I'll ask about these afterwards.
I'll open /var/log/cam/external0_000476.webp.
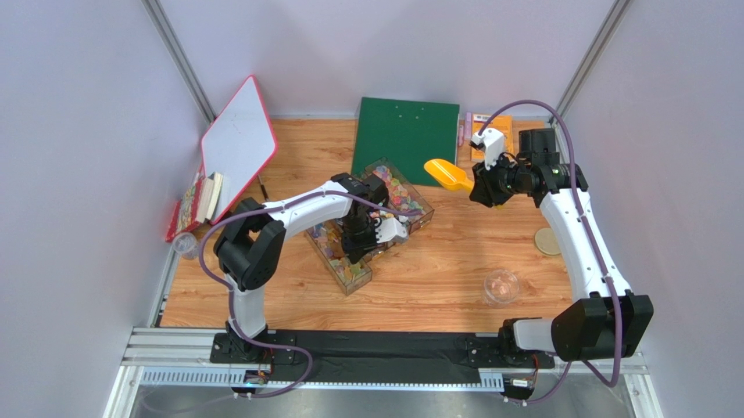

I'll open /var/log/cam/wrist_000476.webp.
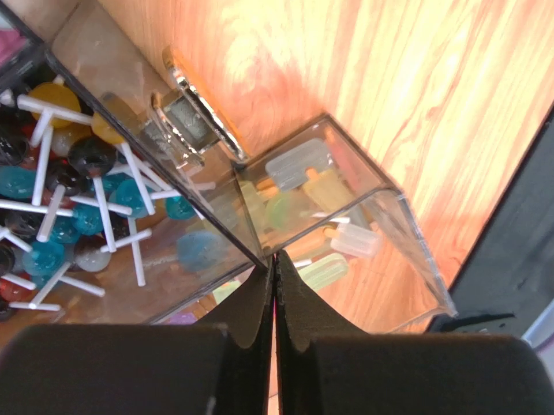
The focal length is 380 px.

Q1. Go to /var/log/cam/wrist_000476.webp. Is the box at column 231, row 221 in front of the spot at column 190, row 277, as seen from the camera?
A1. Yes.

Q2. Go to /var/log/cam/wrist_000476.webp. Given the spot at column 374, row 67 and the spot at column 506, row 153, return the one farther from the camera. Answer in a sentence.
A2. The spot at column 506, row 153 is further.

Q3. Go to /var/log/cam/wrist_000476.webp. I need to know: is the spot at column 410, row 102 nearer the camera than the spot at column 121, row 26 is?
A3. No.

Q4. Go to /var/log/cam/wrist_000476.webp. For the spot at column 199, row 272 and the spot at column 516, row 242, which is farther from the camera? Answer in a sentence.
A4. The spot at column 516, row 242 is farther.

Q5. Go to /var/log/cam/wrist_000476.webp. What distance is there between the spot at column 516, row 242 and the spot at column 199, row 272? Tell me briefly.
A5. Straight line: 9 inches.

